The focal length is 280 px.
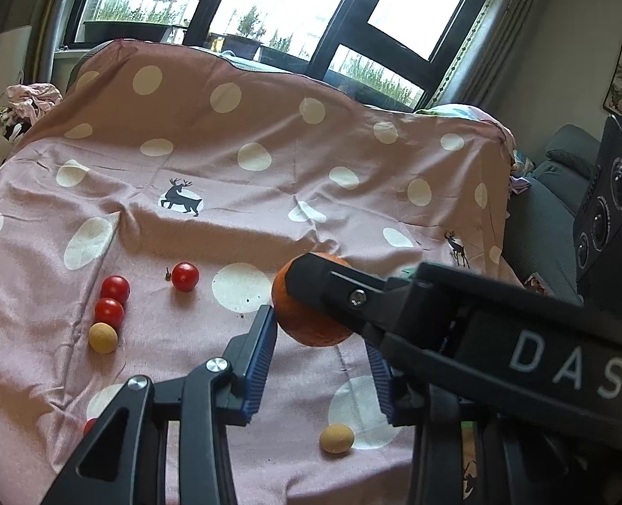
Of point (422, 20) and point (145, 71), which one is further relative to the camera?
point (422, 20)

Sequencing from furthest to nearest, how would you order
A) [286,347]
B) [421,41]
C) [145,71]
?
[421,41], [145,71], [286,347]

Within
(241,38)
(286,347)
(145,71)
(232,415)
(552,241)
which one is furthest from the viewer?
(241,38)

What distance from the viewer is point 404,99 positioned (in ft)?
4.359

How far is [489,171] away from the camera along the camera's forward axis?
0.602 meters

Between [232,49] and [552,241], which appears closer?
[552,241]

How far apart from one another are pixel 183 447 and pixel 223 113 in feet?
1.893

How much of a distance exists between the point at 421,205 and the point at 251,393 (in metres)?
0.619

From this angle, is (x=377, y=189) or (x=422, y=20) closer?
(x=377, y=189)

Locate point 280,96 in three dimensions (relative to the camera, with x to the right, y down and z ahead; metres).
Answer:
(-0.071, -0.339, 0.528)

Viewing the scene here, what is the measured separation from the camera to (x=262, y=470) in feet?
0.498

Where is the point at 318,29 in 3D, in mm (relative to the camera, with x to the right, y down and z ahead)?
(18, -1015, 948)

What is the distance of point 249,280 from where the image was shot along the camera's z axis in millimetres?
304

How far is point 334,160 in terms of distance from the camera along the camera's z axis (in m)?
0.574

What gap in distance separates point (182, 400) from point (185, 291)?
0.209 meters

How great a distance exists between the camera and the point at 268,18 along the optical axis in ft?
2.940

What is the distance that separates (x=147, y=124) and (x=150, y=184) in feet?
0.651

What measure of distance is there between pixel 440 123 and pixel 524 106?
0.879 meters

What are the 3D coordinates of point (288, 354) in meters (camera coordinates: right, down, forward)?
(-0.022, 0.095, 0.242)

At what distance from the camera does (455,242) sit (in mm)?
584

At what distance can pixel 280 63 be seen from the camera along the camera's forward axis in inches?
41.04

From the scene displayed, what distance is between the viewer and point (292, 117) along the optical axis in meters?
0.540

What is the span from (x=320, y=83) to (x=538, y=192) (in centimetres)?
79.6
